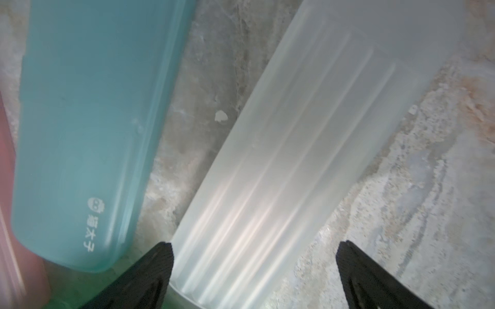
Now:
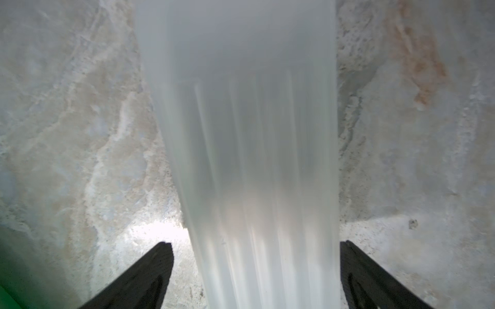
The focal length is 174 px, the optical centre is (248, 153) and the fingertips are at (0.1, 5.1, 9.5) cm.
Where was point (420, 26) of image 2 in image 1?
[488, 101]
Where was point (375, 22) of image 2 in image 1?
[450, 106]
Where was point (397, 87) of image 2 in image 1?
[475, 146]
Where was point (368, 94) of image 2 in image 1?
[451, 156]
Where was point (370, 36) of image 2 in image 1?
[447, 116]
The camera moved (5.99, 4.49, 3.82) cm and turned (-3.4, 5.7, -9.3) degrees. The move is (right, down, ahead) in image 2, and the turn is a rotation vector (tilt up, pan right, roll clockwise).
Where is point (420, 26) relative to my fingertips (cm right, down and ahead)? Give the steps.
Match in image 1: (488, 101)
Lens distortion: small
Corrected for the turn = (488, 101) rotated by (3.4, -5.7, 9.3) degrees = (451, 131)
Parallax in y = 131 − 26 = 105 px
Pixels from centre = 131 − 153 = -22 px
Depth = (focal length × move down − pixels from centre × move ahead) ÷ parallax = (174 × 4.49 − (-22) × 3.82) ÷ 105 = (781.26 − (-84.04)) ÷ 105 = 865.3 ÷ 105 = 8.2 cm
Right of the camera ≈ 8.2 cm
Down from the camera ≈ -5.7 cm
From the fingertips = (right, down, depth) − fingertips = (8.2, -5.7, 8.2) − (0.1, 5.1, 9.5) = (8.1, -10.8, -1.3) cm
If I closed now, would that point be between the fingertips? no
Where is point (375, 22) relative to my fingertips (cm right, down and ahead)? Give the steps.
Match in image 1: (450, 106)
Lens distortion: small
Corrected for the turn = (450, 106) rotated by (3.4, -5.7, 9.3) degrees = (420, 129)
Parallax in y = 129 − 22 = 107 px
Pixels from centre = 129 − 153 = -24 px
Depth = (focal length × move down − pixels from centre × move ahead) ÷ parallax = (174 × 4.49 − (-24) × 3.82) ÷ 107 = (781.26 − (-91.68)) ÷ 107 = 872.94 ÷ 107 = 8.2 cm
Right of the camera ≈ 6.0 cm
Down from the camera ≈ -5.8 cm
From the fingertips = (right, down, depth) − fingertips = (6.0, -5.8, 8.2) − (0.1, 5.1, 9.5) = (5.9, -10.9, -1.3) cm
If I closed now, would that point be between the fingertips? no
